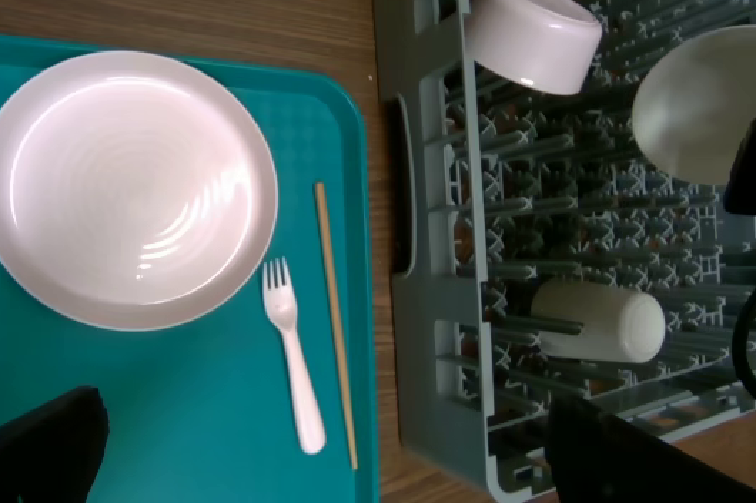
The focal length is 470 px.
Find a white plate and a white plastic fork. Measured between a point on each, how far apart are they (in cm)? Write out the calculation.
White plate: pixel (129, 188), depth ≈ 31.9 cm
White plastic fork: pixel (280, 304), depth ≈ 35.9 cm
Gap in the image plane ≈ 13.1 cm
Depth gap = 35.9 - 31.9 = 4.0 cm
Straight-line distance = sqrt(gap in the image plane^2 + depth gap^2) = sqrt(13.1^2 + 4.0^2) = 13.7 cm
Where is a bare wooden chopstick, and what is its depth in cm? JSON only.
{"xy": [318, 187], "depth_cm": 37.6}
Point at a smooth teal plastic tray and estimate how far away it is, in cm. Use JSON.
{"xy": [191, 381], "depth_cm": 33.7}
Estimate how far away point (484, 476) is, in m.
0.325
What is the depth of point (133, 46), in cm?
32.9
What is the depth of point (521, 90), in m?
0.432
